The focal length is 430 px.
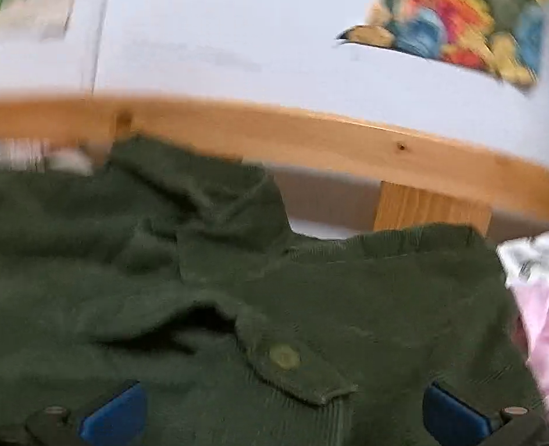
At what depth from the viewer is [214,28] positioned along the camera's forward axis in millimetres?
479

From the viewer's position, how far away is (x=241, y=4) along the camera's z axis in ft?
1.534

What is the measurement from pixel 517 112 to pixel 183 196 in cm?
39.3

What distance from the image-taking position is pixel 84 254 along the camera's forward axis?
316mm

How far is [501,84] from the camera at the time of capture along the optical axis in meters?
0.439

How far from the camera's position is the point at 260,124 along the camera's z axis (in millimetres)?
426

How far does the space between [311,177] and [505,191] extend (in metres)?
0.208

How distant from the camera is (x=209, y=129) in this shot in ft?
1.423

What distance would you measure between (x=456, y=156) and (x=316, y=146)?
0.466 feet

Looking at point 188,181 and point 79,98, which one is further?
point 79,98

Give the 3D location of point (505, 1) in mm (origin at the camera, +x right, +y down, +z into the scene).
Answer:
(271, -279, 413)

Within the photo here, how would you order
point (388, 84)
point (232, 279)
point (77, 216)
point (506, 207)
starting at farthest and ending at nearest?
point (388, 84) → point (506, 207) → point (77, 216) → point (232, 279)

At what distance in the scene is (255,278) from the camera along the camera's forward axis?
266 mm

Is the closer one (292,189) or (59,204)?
(59,204)

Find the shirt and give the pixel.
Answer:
(188, 296)

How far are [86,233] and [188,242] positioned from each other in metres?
0.086

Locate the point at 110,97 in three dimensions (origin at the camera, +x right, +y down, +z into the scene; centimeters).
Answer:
(-18.2, -14.4, 44.2)

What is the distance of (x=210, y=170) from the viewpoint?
37.9 centimetres
